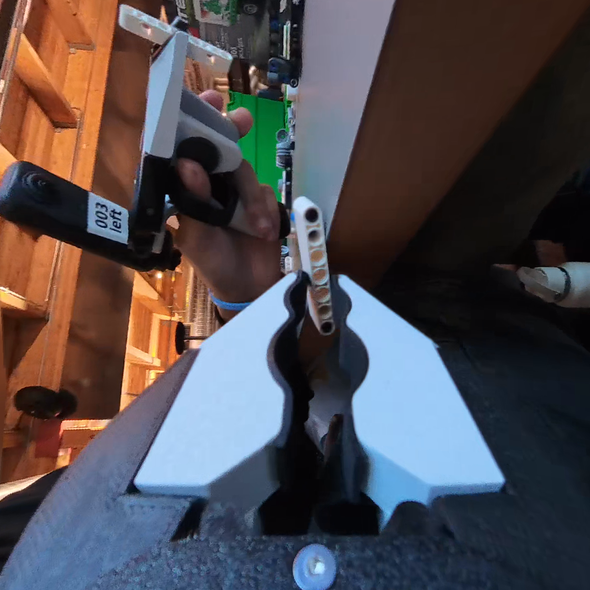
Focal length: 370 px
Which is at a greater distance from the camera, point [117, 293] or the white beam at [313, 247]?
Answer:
Point [117, 293] lies farther out.
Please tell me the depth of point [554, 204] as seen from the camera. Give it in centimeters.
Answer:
70cm from the camera.
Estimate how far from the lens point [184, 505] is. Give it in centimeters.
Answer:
6cm from the camera.
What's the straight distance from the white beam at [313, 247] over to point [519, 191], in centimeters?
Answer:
Looks like 17cm.
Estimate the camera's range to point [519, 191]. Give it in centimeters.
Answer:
23cm from the camera.
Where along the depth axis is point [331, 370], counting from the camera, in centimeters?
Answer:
Approximately 41cm.
